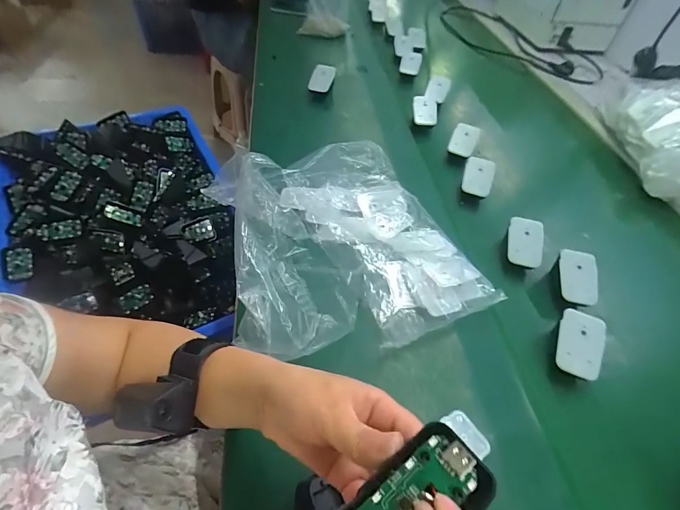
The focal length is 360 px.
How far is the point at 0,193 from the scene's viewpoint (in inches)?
24.31

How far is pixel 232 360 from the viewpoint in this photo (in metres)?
0.284

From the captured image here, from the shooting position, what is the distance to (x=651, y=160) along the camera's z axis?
544 mm

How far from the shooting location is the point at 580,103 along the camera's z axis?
2.594 ft

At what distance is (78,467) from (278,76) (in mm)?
723

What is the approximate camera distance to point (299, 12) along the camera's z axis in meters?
0.743

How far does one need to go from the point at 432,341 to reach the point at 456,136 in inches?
13.91

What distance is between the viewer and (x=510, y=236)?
46.6 centimetres

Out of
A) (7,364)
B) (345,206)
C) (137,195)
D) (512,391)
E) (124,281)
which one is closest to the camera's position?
(7,364)

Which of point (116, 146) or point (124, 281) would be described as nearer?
point (124, 281)

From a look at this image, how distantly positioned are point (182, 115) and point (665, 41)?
3.006 feet

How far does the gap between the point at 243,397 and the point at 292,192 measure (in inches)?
11.43

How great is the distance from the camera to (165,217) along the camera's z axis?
63.7cm

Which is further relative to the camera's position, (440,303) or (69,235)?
(69,235)

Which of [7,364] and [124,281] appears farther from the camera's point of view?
[124,281]

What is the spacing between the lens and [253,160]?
0.421 metres

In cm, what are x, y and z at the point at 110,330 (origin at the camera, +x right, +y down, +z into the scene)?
(-20.3, 6.7, 31.8)

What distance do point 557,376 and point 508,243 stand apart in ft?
0.539

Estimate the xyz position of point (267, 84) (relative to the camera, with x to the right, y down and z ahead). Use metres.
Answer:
(-0.156, -0.368, 0.776)

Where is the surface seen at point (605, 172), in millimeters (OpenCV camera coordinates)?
(569, -177, 769)

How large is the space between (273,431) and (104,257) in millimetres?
518

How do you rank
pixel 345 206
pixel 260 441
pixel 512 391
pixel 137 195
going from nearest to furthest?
pixel 260 441 → pixel 512 391 → pixel 345 206 → pixel 137 195

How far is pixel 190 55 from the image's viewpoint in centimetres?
145.4
